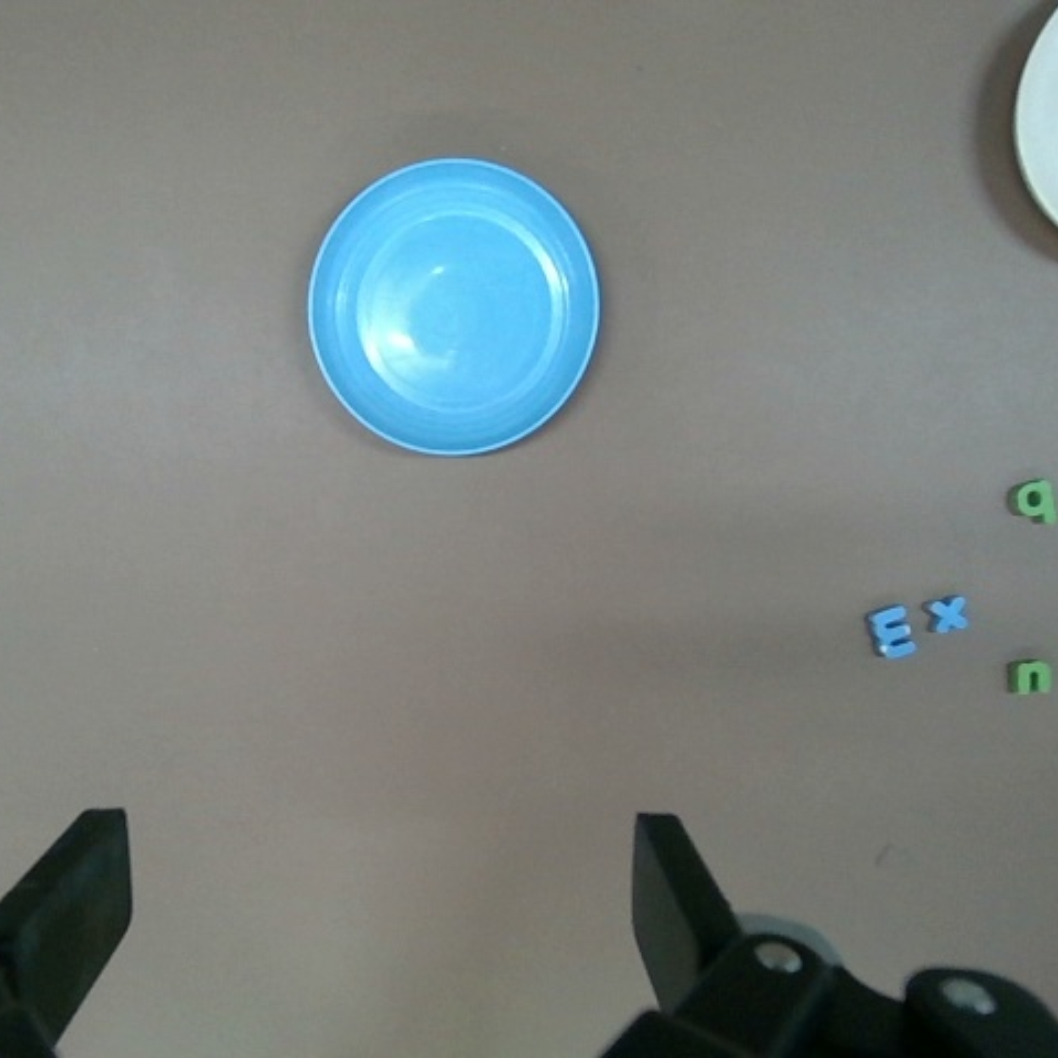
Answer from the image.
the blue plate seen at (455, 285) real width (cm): 19.9
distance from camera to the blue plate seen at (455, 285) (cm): 60.0
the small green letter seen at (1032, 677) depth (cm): 62.1
